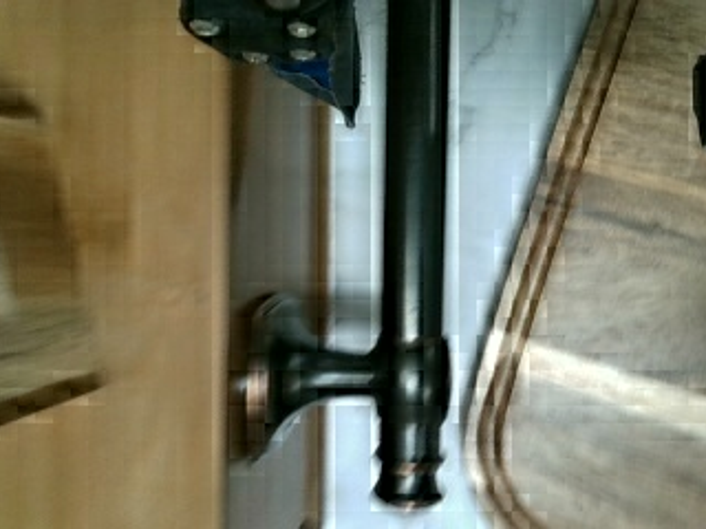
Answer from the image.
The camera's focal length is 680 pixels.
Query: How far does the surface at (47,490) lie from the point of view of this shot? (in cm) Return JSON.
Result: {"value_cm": 19.4}
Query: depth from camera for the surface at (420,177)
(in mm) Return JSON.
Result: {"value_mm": 217}
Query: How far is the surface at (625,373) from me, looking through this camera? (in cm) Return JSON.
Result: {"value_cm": 27.0}
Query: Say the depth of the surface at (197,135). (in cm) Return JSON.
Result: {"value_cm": 18.1}
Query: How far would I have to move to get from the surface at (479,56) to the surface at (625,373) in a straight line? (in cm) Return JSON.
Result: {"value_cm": 14.6}
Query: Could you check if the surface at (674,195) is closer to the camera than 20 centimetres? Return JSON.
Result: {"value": false}
